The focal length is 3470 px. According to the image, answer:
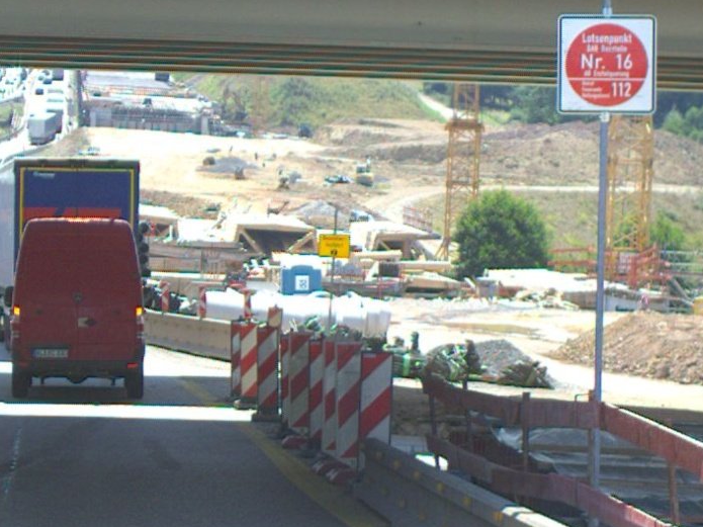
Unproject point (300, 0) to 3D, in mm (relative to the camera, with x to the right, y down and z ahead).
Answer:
(-790, -4072, 54228)

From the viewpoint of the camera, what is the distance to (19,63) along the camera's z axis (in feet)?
212

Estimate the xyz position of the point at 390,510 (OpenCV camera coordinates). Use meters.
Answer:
(0.30, 1.89, 26.79)

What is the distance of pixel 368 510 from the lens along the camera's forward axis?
26729 millimetres

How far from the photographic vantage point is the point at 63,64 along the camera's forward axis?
6451cm

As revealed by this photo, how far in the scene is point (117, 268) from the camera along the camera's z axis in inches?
1951

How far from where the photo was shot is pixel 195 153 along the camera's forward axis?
70.5 m

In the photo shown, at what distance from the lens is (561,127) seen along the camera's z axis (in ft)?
70.2

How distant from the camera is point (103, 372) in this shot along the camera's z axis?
49783mm

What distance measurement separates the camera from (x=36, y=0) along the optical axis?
54.9 meters

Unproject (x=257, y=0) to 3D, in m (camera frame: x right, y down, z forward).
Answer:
(-1.48, -4.08, 54.31)

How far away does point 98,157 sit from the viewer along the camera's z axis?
70.3m
